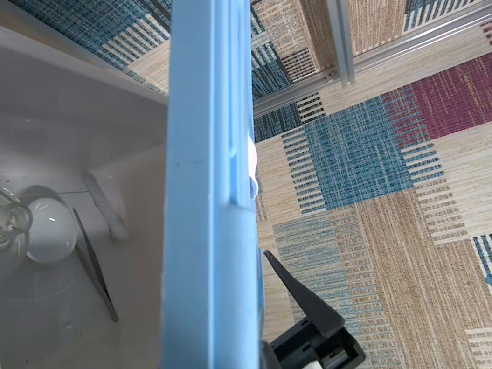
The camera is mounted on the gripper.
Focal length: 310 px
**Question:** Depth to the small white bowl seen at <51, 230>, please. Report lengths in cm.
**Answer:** 34.5 cm.

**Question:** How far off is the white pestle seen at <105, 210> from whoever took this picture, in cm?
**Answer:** 43.7 cm from the camera.

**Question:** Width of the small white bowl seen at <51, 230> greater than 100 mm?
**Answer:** Nope

